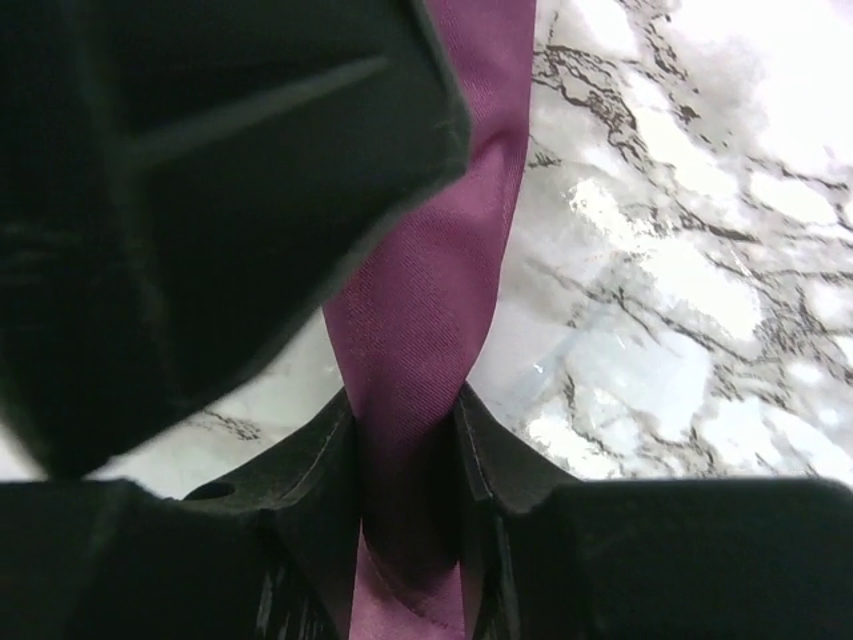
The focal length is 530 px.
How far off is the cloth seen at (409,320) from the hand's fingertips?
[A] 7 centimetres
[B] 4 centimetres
[B] 4 centimetres
